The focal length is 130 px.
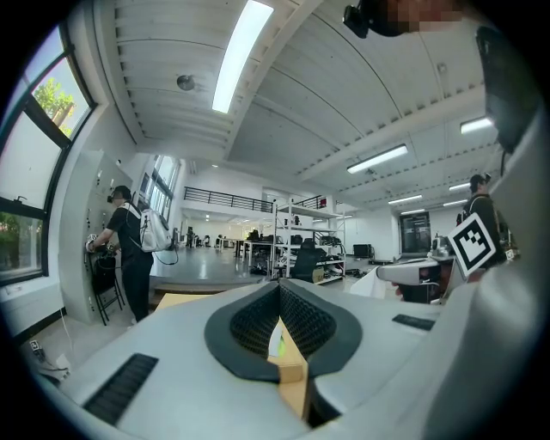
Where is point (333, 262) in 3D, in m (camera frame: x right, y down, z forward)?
(1.381, 1.044, 2.895)

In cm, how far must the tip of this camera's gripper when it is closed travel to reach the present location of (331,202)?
420.6

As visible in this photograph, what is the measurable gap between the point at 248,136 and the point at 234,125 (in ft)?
1.495

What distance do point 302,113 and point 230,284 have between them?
296.6 centimetres

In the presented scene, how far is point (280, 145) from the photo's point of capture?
2.203m

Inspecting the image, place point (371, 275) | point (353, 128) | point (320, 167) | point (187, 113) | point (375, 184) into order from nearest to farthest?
point (371, 275), point (187, 113), point (353, 128), point (320, 167), point (375, 184)

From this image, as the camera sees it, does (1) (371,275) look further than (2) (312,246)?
No

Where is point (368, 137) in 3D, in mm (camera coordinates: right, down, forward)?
(1519, -1353, 1677)

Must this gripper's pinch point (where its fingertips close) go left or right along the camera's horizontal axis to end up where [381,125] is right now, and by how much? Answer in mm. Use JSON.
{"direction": "right", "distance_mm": 1591}

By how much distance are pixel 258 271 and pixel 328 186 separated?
3.138 m

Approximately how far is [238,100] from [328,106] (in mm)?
1175

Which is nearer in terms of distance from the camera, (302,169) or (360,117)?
(360,117)

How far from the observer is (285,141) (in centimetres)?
208.6

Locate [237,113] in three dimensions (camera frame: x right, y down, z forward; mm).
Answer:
(-501, -1363, 1365)

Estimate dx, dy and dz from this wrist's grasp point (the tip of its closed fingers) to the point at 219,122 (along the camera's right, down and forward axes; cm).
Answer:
(-88.0, -154.1, 151.3)

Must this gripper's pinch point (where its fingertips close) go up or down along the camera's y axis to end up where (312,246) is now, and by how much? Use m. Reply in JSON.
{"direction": "down", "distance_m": 0.398}

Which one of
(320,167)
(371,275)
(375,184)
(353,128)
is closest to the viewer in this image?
(371,275)

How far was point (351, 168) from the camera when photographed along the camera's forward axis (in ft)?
6.991

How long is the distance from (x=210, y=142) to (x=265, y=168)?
1280mm

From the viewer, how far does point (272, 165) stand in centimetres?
286.3

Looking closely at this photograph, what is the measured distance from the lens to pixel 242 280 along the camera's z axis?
234.9cm

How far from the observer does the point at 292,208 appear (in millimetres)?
2651

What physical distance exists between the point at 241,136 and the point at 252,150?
429 mm

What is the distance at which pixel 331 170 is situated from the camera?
292.2cm

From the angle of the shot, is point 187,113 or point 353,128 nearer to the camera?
point 187,113

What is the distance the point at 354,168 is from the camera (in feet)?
6.983

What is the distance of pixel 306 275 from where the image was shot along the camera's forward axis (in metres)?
1.692
